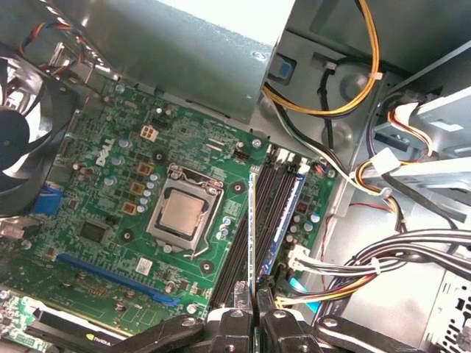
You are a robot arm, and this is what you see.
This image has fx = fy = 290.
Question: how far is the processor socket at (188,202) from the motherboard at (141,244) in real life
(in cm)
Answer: 5.6 centimetres

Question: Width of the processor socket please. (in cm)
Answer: 5.0 centimetres

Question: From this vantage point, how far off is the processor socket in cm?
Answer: 25.4 centimetres

